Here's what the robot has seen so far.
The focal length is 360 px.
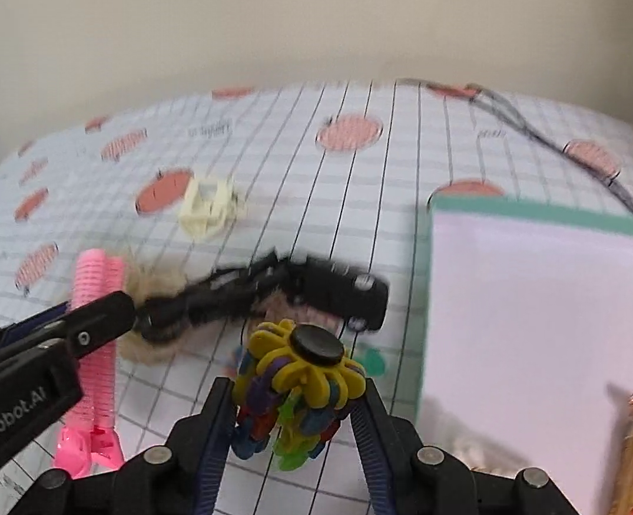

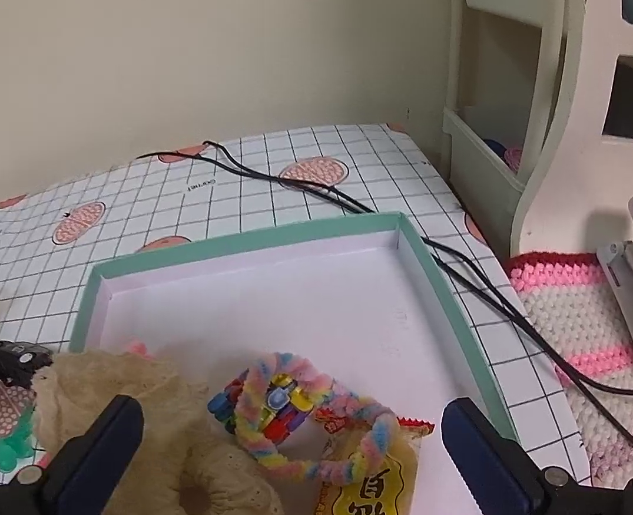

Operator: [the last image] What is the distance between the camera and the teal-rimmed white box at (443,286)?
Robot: 0.200 m
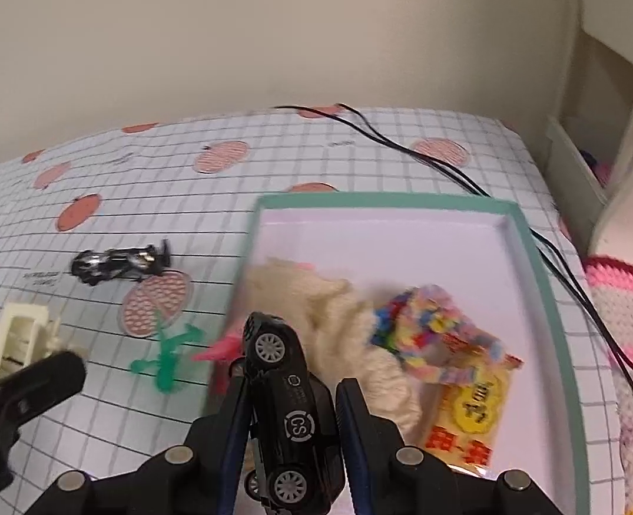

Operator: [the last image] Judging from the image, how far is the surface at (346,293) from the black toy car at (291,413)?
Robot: 0.116 m
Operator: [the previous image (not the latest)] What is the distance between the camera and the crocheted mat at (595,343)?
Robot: 0.200 m
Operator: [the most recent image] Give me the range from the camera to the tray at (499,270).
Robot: 0.267 m
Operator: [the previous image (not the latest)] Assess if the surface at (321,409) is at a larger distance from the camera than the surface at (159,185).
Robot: No
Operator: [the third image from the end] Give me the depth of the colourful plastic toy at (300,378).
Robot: 0.094 m
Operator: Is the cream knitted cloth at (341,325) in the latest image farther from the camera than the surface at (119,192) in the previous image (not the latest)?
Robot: No
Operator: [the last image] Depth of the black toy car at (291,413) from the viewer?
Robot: 0.099 m
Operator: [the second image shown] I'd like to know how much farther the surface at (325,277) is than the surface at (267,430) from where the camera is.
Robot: 0.105 m
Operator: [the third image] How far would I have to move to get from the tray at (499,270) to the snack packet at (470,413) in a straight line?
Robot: 0.137 m
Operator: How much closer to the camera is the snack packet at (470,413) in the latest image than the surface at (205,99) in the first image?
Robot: 0.277 m
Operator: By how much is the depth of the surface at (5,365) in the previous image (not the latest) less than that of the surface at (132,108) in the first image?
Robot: 0.388 m
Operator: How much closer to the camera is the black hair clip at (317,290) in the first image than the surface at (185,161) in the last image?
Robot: 0.204 m
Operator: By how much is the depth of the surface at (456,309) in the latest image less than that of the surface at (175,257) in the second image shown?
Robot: 0.033 m
